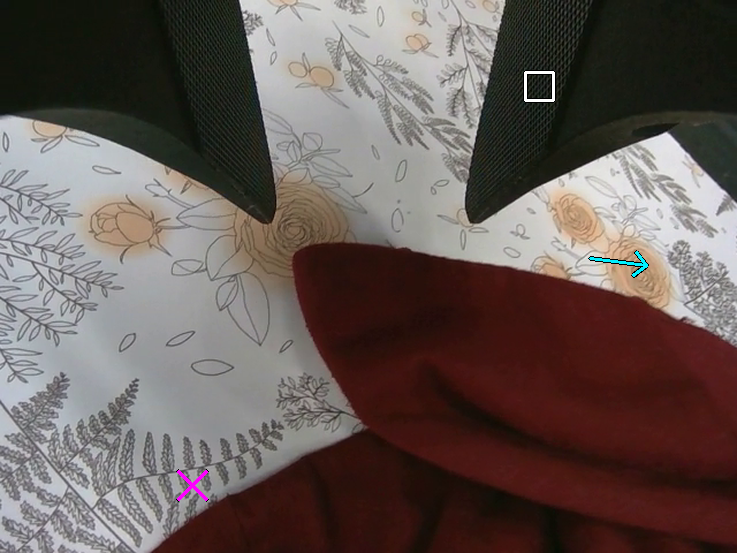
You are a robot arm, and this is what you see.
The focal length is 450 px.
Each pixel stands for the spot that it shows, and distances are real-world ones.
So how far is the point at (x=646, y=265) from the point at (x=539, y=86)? About 17.8 cm.
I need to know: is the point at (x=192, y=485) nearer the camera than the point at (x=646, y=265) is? Yep
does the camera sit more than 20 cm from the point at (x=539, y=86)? Nope
